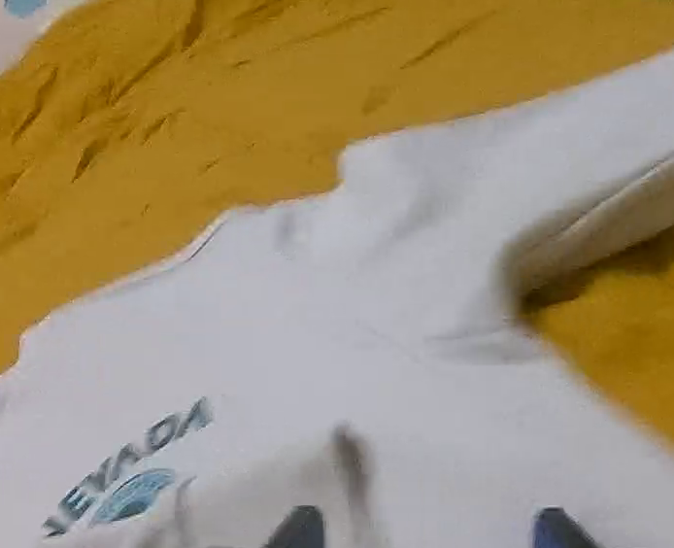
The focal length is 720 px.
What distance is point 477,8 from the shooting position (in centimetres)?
59.3

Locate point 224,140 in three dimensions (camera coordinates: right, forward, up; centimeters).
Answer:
(-8.9, 56.9, 10.6)

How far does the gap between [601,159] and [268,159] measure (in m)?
0.290

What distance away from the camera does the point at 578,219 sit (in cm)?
21.3

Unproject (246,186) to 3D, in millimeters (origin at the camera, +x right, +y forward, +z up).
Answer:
(-58, 459, 56)

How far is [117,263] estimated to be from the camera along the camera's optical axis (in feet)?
1.488

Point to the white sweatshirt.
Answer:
(399,319)

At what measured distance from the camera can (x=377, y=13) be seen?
28.80 inches

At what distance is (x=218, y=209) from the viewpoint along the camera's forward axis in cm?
44.7

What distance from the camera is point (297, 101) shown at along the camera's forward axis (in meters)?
0.569

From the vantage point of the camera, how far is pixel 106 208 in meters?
0.566

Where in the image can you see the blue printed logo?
(135, 497)

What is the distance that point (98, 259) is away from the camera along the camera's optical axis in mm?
478
